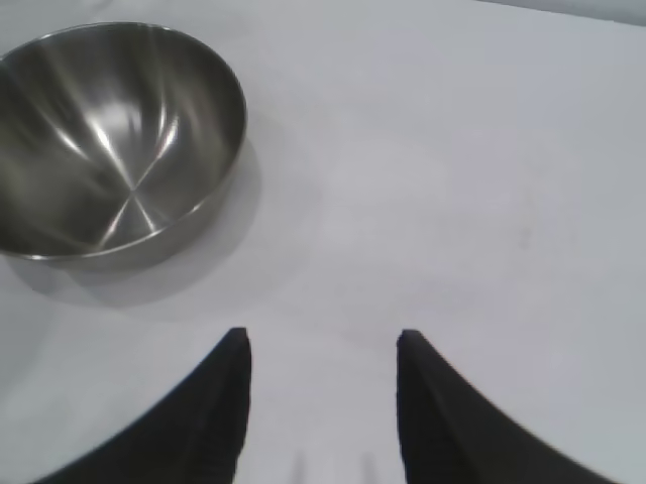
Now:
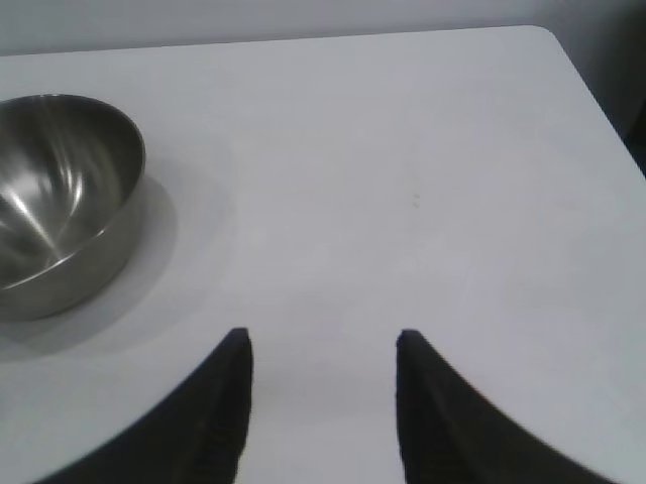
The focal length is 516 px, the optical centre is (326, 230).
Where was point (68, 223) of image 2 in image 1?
[153, 166]
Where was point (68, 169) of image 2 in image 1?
[162, 109]
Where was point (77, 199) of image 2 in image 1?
[167, 142]
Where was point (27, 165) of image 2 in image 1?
[119, 95]
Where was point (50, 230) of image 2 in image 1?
[133, 170]
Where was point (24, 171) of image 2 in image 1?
[115, 100]
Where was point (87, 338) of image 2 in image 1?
[155, 300]
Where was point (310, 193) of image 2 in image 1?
[405, 192]
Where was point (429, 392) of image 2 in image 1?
on the gripper
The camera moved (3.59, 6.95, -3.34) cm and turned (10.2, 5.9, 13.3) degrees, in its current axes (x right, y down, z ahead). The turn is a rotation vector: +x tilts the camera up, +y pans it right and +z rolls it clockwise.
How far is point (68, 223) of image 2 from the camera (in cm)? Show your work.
In image 1: (153, 166)
Lens distortion: small
Corrected for the turn = (153, 166) rotated by (-10.2, -5.9, -13.3) degrees = (92, 306)
Disparity in y = 306 - 223 = 83 px
Pixels from centre = 306 - 230 = 76 px
Depth = (focal length * move down - pixels from centre * move ahead) / disparity = (516 * 6.95 - 76 * (-3.34)) / 83 = (3586.2 - (-253.84)) / 83 = 3840.04 / 83 = 46.3 cm
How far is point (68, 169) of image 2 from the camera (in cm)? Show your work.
In image 1: (162, 109)
Lens distortion: small
Corrected for the turn = (162, 109) rotated by (-10.2, -5.9, -13.3) degrees = (92, 247)
Disparity in y = 247 - 169 = 78 px
Pixels from centre = 247 - 230 = 17 px
Depth = (focal length * move down - pixels from centre * move ahead) / disparity = (516 * 6.95 - 17 * (-3.34)) / 78 = (3586.2 - (-56.78)) / 78 = 3642.98 / 78 = 46.7 cm
